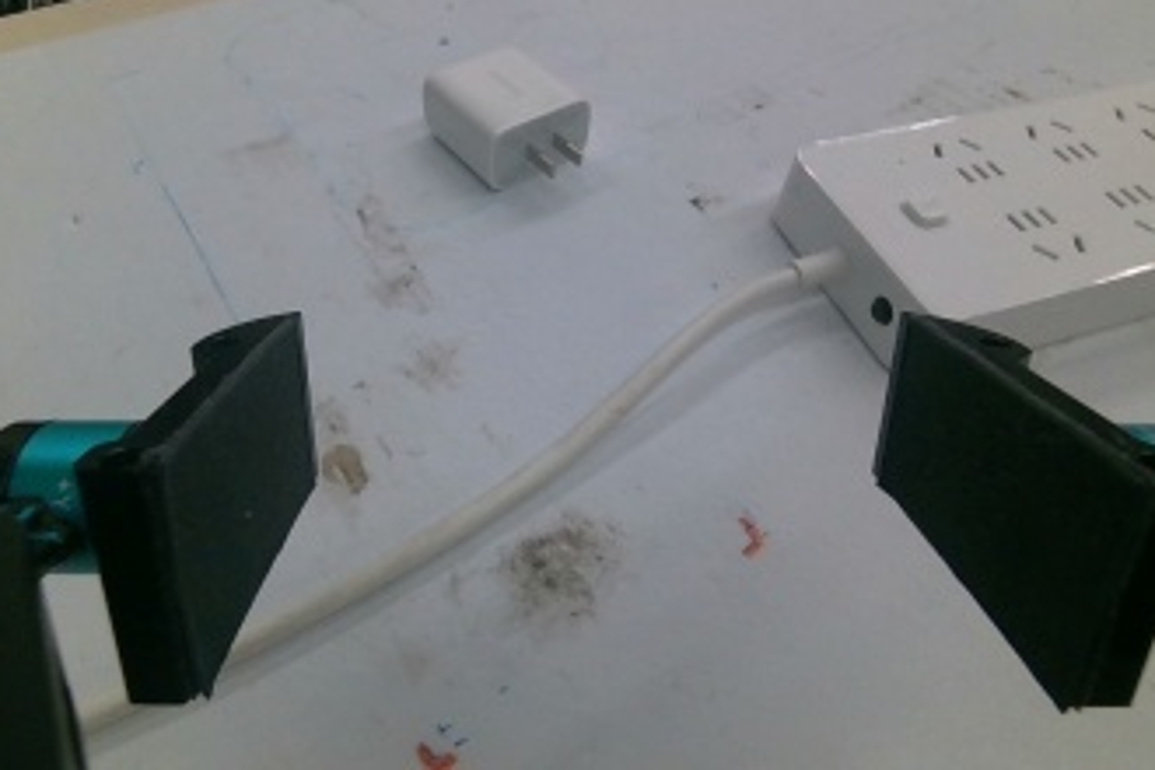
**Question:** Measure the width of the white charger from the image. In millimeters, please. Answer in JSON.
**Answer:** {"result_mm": 54}

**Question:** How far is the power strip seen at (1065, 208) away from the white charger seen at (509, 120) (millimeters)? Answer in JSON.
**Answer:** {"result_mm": 191}

